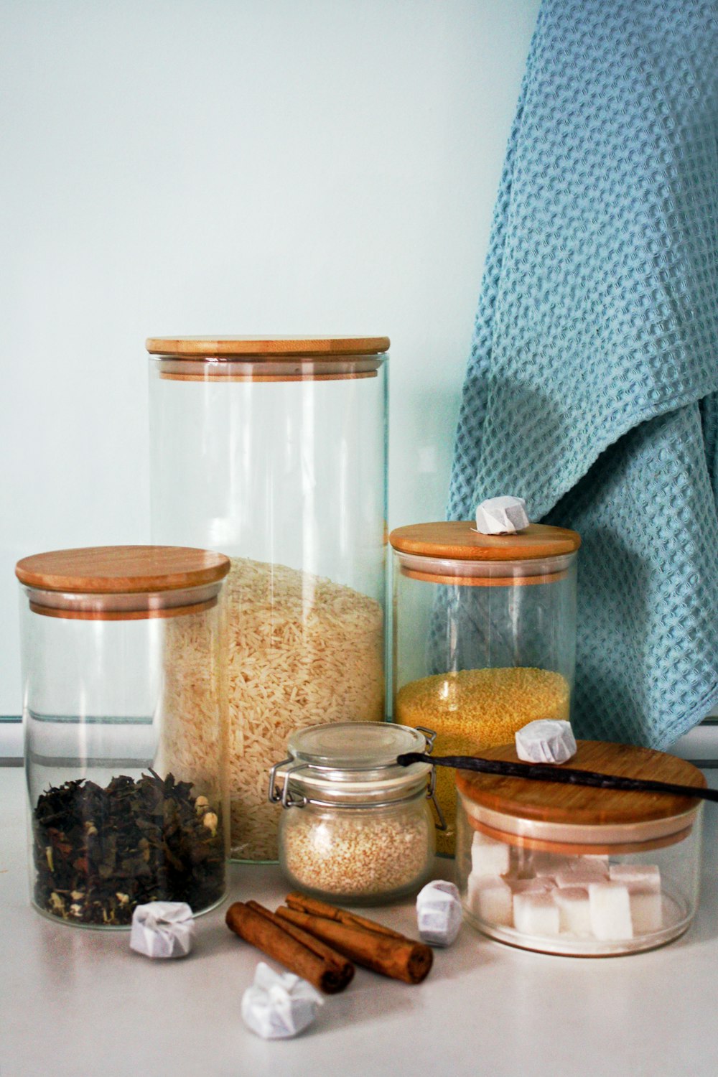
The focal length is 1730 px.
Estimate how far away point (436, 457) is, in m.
0.998
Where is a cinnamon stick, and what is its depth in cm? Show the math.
Position in the image: (364, 941)
Edges: (280, 906), (429, 969)
Span in pixels = √((429 − 280)² + (969 − 906)²) = 162 px
Physical span ≈ 7.0 cm
Depth = focal length × physical span / span in pixels = 1730 × 7.0 / 162 = 74.8 cm
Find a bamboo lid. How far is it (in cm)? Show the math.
Position in the image: (581, 795)
Edges: (459, 790), (704, 784)
Span in pixels = √((704 − 459)² + (790 − 784)²) = 245 px
Physical span ≈ 11.1 cm
Depth = focal length × physical span / span in pixels = 1730 × 11.1 / 245 = 78.4 cm
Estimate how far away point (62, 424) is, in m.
1.002
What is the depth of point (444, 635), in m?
0.887
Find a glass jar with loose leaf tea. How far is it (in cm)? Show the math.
Position in the image: (125, 730)
Edges: (122, 546), (125, 924)
Span in pixels = √((125 − 122)² + (924 − 546)²) = 378 px
Physical span ≈ 17.6 cm
Depth = focal length × physical span / span in pixels = 1730 × 17.6 / 378 = 80.6 cm
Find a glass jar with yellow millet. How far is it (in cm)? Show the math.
Position in the image: (480, 637)
Edges: (448, 853), (496, 536)
Span in pixels = √((496 − 448)² + (853 − 536)²) = 321 px
Physical span ≈ 16.2 cm
Depth = focal length × physical span / span in pixels = 1730 × 16.2 / 321 = 87.3 cm
